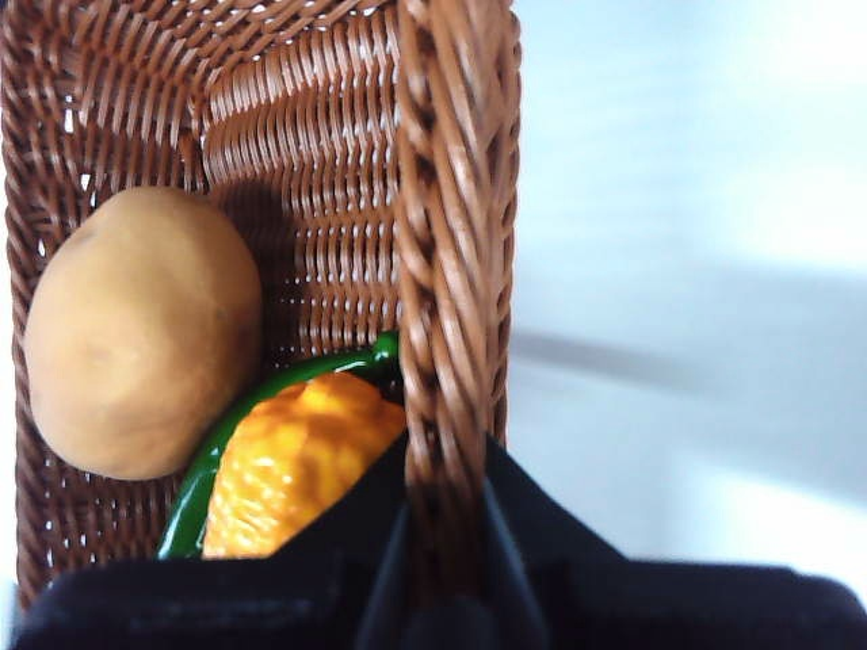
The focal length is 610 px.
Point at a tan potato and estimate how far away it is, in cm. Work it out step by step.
Pixel: (142, 332)
Opposite edges: (50, 448), (230, 220)
Span in the image = √((230 − 50)² + (448 − 220)²) = 290 px
Actual span ≈ 8.3 cm
Depth = focal length × actual span / span in the image = 610 × 8.3 / 290 = 17.5 cm
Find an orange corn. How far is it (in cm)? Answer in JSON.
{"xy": [297, 467], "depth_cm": 13.8}
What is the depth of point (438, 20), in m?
0.099
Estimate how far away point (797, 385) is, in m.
0.193
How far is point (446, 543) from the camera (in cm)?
10.2
